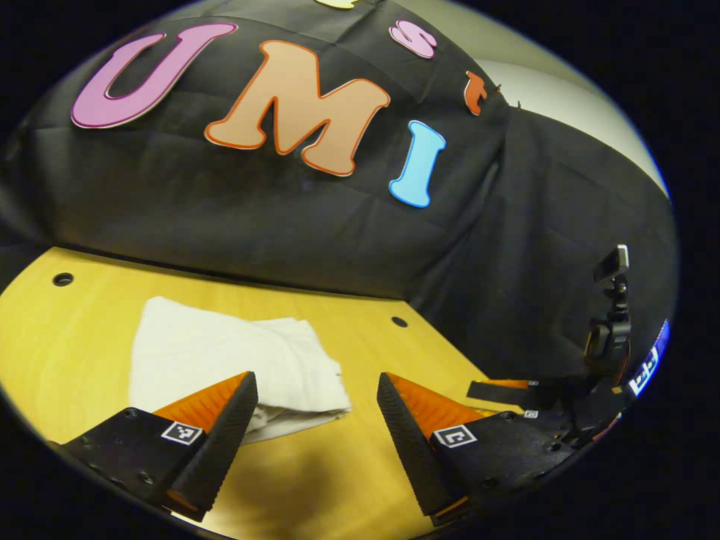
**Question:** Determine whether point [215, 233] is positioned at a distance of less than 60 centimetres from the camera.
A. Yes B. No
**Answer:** A.

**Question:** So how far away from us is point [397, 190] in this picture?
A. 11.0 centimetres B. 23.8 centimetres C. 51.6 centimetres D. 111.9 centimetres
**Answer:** C.

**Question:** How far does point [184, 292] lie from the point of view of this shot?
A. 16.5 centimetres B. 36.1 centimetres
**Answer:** B.

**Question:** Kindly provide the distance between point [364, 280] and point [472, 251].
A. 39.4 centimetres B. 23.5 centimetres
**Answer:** A.

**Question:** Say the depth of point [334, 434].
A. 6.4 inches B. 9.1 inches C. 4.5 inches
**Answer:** B.

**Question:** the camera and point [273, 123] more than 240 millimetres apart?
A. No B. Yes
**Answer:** B.

